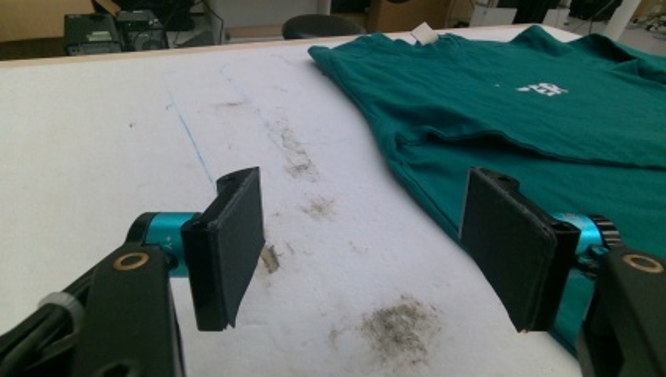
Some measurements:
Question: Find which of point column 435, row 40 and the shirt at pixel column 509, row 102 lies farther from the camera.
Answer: Point column 435, row 40 is the more distant one.

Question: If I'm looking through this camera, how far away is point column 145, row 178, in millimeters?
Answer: I'd say 191 mm.

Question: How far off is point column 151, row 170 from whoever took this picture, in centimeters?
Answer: Close to 19.7 cm.

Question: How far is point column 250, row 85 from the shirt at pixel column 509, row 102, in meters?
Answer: They're about 0.233 m apart.

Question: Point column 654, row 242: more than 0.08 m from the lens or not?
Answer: Yes

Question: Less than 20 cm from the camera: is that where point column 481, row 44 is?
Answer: No

